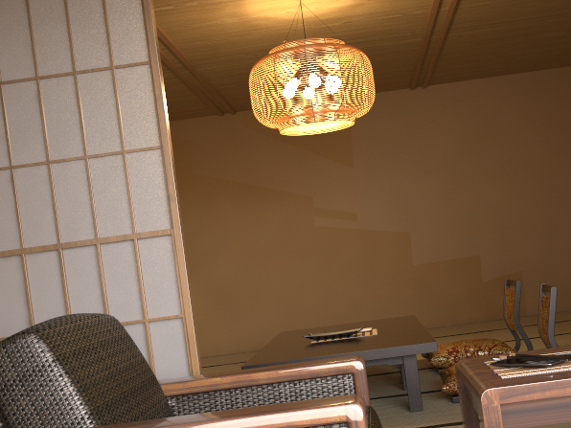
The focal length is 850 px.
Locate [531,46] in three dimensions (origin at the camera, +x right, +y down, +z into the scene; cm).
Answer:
(220, -150, 759)

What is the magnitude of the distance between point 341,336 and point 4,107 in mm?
2664

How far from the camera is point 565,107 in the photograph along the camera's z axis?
8678 mm

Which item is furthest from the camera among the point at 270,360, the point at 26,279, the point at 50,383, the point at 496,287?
the point at 496,287

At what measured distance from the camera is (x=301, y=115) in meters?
5.20

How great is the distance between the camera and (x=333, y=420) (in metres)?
1.73

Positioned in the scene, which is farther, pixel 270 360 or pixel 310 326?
pixel 310 326

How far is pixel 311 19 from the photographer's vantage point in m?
5.97

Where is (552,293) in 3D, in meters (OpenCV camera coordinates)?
(1.38, 0.41, 4.29)

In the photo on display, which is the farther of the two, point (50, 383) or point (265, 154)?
point (265, 154)

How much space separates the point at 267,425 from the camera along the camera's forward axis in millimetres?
1740

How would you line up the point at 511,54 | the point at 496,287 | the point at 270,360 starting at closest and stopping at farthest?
the point at 270,360, the point at 511,54, the point at 496,287

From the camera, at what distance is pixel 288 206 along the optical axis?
8.90 metres

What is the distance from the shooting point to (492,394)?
1823mm

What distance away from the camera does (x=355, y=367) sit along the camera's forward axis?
2.47m

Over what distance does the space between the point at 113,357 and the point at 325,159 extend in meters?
6.78

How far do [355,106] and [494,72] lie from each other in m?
3.78

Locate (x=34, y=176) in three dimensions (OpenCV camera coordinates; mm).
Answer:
(-953, -139, 3326)

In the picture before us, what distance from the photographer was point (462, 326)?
8.40 meters

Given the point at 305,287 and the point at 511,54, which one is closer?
the point at 511,54

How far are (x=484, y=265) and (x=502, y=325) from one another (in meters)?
0.83

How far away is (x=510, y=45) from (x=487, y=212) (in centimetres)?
192

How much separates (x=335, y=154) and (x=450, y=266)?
1.67 metres
